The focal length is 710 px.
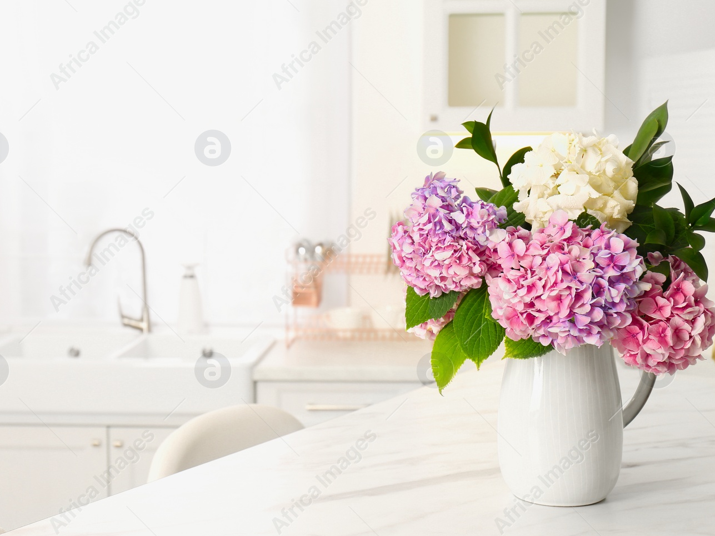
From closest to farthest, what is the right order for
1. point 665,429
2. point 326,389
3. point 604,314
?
point 604,314
point 665,429
point 326,389

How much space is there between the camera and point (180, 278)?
254 cm

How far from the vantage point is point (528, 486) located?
2.85ft

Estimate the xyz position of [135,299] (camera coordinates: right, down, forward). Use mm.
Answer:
(-819, 115, 2585)

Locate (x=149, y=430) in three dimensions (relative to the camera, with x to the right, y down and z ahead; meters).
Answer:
(-0.61, 0.48, 2.05)

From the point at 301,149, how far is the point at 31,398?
47.6 inches

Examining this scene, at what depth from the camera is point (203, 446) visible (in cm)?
112

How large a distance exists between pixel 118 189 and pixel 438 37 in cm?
126

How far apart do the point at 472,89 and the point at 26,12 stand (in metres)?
1.62

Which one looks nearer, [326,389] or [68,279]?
[326,389]

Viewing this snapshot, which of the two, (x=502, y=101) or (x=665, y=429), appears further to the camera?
(x=502, y=101)

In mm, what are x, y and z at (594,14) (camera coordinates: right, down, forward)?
(701, -752, 2130)

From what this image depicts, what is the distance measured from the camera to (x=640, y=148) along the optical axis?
0.82 m

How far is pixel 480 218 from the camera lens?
782mm

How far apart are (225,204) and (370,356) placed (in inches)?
32.1

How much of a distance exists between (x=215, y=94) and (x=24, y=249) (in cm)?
92

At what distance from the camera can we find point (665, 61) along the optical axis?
2378mm

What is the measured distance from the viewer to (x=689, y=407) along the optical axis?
4.20 ft

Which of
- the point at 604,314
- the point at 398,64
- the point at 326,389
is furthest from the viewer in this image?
the point at 398,64

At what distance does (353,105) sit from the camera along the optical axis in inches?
99.0

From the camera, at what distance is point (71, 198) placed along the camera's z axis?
256 centimetres

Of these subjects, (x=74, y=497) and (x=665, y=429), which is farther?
(x=74, y=497)

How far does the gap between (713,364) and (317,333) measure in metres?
1.27
